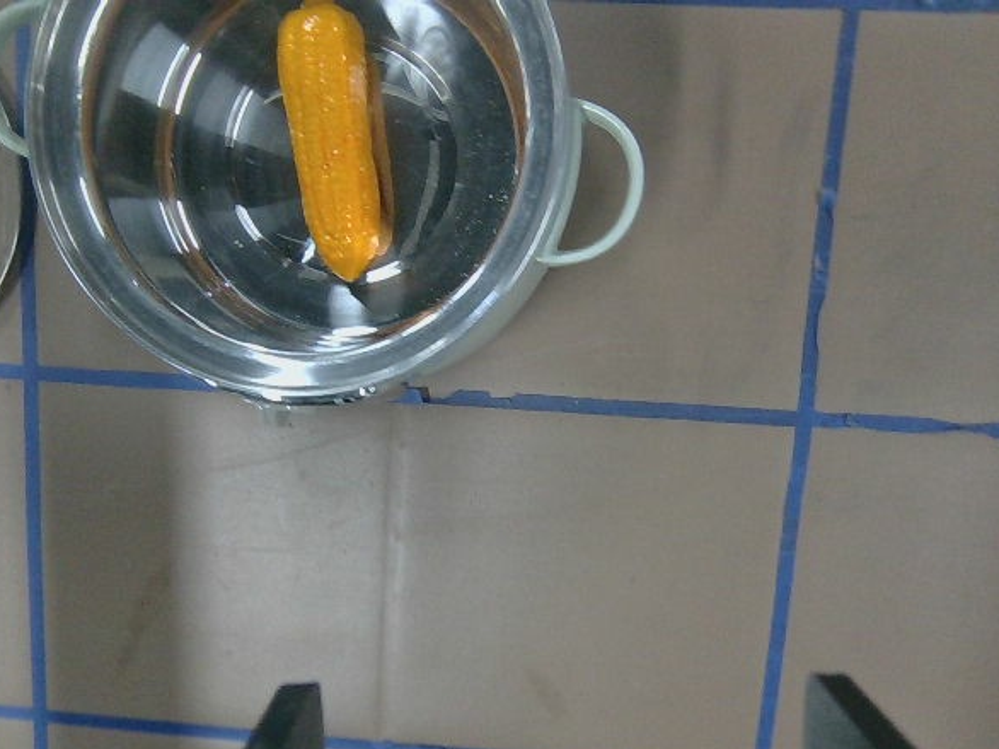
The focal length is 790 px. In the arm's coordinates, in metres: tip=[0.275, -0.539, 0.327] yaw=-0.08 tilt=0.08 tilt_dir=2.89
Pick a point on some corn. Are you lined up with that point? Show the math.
Corn: at (328, 75)
Spot straight below the gripper: (564, 461)
Error right in the image ≈ -0.110 m
Error up in the image ≈ 0.202 m
Image right, in the arm's axes = (cos(yaw), sin(yaw)) = (cos(-0.08), sin(-0.08)) = (0.997, -0.080)
Image up, in the arm's axes = (-sin(yaw), cos(yaw)) = (0.080, 0.997)
Move = error right × image right + error up × image up = -0.110 × (0.997, -0.080) + 0.202 × (0.080, 0.997) = (-0.094, 0.210) m
Target = tip + move = (0.275, -0.539) + (-0.094, 0.210) = (0.181, -0.329) m
Distance to move = √((-0.094)² + 0.210²) = 0.230 m
Lined up (within 0.02 m)? 0.230 ≥ 0.02, so no
